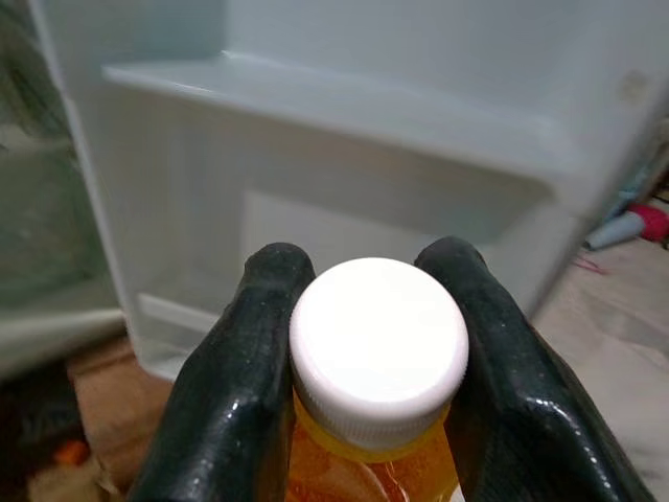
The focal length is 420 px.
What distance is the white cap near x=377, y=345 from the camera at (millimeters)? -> Approx. 64 millimeters
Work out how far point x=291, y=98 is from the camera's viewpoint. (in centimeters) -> Approx. 28.2 centimeters
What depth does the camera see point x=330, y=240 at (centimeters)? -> Approx. 40.3 centimeters
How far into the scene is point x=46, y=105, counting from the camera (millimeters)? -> Approx. 505 millimeters
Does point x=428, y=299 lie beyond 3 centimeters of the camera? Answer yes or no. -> Yes
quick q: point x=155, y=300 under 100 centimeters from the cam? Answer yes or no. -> Yes
